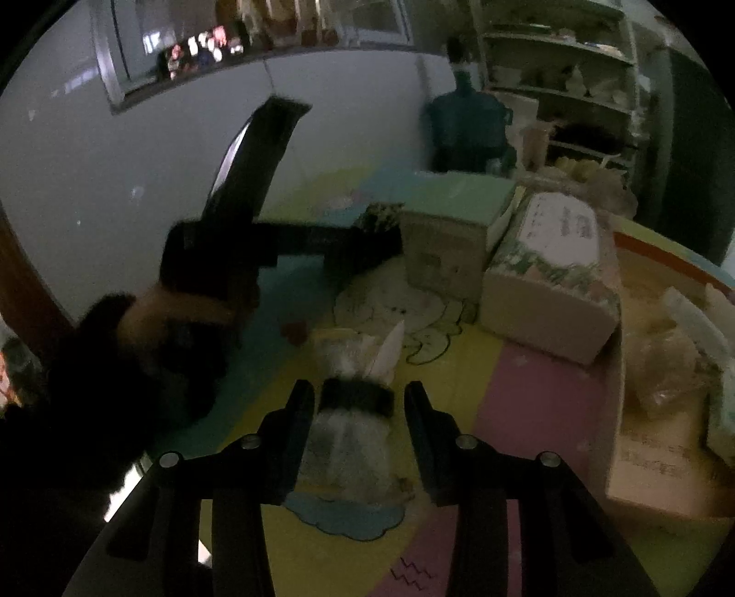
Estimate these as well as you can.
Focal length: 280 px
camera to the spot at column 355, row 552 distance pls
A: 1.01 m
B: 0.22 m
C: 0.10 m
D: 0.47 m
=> C
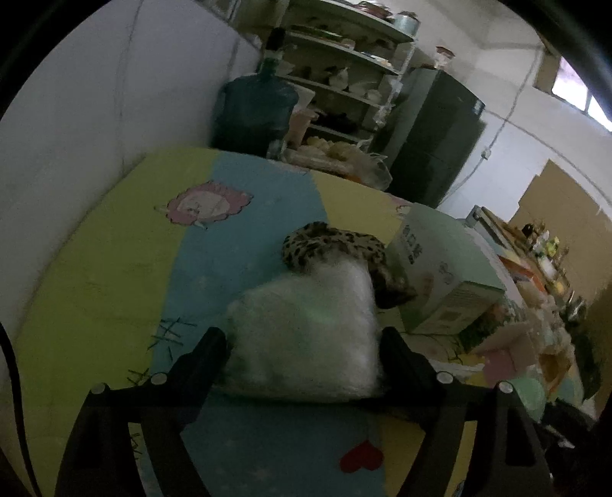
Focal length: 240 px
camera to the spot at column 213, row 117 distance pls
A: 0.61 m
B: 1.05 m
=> A
